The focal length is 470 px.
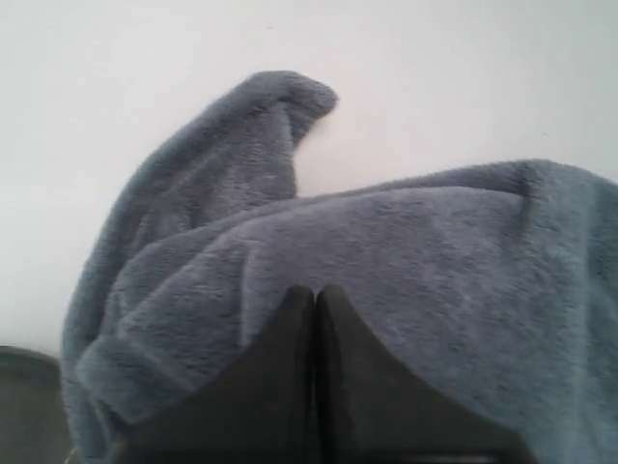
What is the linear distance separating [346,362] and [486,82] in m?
0.237

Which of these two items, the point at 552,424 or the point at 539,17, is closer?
the point at 552,424

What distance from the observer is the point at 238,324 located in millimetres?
165

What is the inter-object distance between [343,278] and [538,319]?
2.64 inches

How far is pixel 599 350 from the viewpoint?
0.588ft

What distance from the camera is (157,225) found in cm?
25.8

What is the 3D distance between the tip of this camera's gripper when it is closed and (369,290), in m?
0.049

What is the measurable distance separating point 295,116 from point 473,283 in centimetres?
12.7

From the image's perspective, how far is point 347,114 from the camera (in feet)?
0.917

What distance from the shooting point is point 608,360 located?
0.179 m

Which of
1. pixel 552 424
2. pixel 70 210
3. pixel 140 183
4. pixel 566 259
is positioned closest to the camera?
pixel 552 424

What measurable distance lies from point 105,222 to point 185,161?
53 mm

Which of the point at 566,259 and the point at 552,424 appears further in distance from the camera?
the point at 566,259

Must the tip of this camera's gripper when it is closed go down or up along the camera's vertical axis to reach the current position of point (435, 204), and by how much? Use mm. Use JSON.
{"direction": "up", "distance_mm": 37}

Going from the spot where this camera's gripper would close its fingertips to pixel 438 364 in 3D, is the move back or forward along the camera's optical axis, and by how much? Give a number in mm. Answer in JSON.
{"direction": "forward", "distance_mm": 28}

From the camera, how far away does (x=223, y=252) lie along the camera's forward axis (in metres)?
0.176

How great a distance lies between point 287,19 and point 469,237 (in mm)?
186

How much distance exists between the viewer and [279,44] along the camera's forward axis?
0.296 meters

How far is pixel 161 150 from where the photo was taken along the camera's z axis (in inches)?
9.75

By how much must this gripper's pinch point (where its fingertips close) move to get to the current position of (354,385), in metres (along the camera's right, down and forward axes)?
(0.005, -0.008, -0.049)

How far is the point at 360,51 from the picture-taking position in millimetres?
288

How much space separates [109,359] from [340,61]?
208 millimetres

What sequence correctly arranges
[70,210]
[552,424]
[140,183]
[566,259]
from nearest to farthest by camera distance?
[552,424], [566,259], [140,183], [70,210]

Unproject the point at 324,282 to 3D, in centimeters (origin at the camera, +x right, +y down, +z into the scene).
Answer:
(0.6, 2.4, 16.1)

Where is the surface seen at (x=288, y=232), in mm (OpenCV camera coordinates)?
(-7, 7, 171)

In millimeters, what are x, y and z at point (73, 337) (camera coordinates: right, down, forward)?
(-117, 63, 240)

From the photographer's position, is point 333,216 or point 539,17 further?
point 539,17
